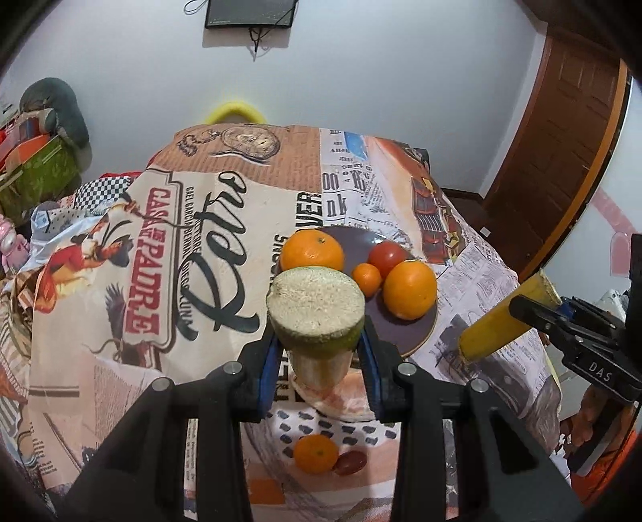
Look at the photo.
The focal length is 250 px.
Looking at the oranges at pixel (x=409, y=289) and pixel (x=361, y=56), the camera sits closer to the oranges at pixel (x=409, y=289).
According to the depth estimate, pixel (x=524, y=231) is 60 inches from the camera.
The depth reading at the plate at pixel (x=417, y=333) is 10 inches.
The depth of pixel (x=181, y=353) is 8 inches.
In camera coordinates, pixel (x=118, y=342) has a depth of 7 inches.
